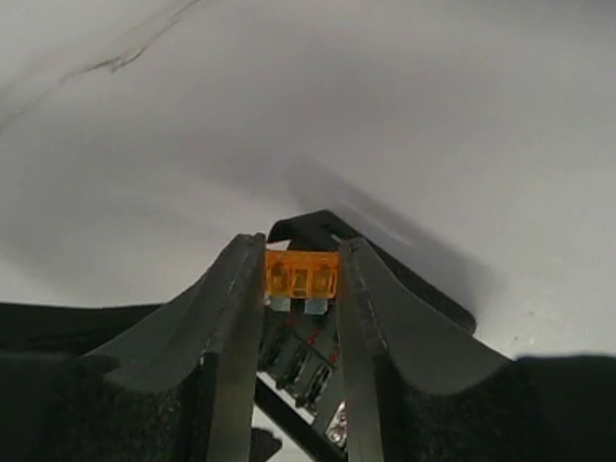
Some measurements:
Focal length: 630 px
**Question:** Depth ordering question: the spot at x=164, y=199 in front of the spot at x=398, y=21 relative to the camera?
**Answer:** No

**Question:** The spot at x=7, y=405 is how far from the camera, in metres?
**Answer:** About 0.033 m

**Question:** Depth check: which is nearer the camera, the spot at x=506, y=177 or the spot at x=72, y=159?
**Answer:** The spot at x=506, y=177

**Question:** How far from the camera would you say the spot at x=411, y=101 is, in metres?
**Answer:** About 0.256 m

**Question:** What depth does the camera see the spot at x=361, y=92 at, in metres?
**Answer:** About 0.268 m

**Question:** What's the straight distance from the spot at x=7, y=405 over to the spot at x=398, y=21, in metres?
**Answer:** About 0.245 m

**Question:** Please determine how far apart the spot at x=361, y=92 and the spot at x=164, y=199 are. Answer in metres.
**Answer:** About 0.141 m

